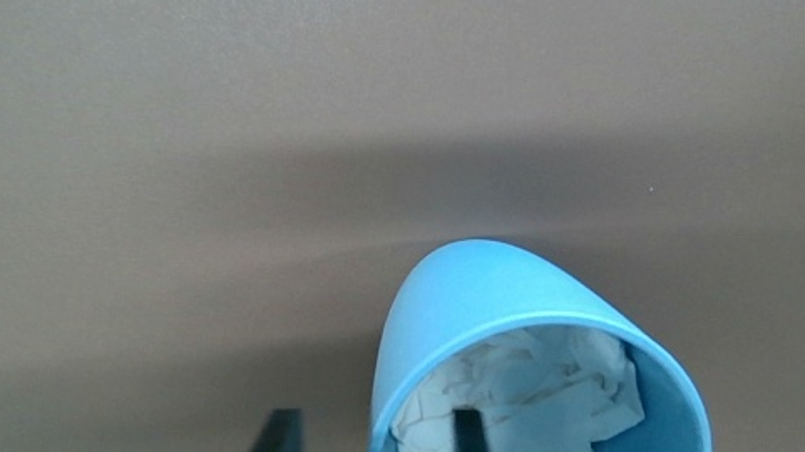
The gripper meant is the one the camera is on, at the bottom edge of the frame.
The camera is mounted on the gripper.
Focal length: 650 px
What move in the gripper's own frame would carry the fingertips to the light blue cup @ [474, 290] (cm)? right: 2.6, up: 3.7 and forward: 1.4
